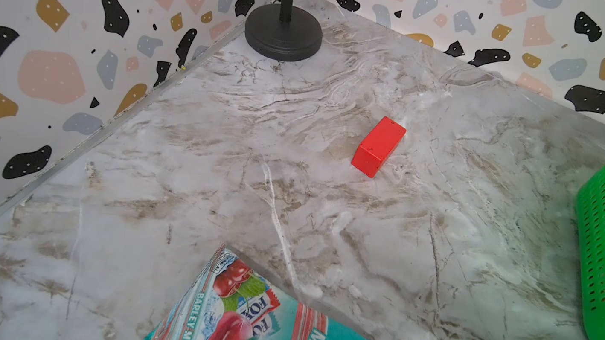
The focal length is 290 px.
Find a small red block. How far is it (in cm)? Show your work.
Location: (379, 143)
Edge pixels: (359, 170), (395, 122)
Apparent size = sqrt((395 - 359)^2 + (170 - 122)^2) = 60 px
Real size ≈ 6.3 cm
Depth = focal length * real size / apparent size = 290 * 6.3 / 60 = 30.4 cm
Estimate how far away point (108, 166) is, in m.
0.276
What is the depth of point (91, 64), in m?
0.316
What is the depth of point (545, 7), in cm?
37.8
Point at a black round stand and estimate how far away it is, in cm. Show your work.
Location: (283, 42)
Edge pixels: (245, 28), (322, 38)
Apparent size = sqrt((322 - 245)^2 + (38 - 28)^2) = 78 px
Real size ≈ 10.6 cm
Depth = focal length * real size / apparent size = 290 * 10.6 / 78 = 39.4 cm
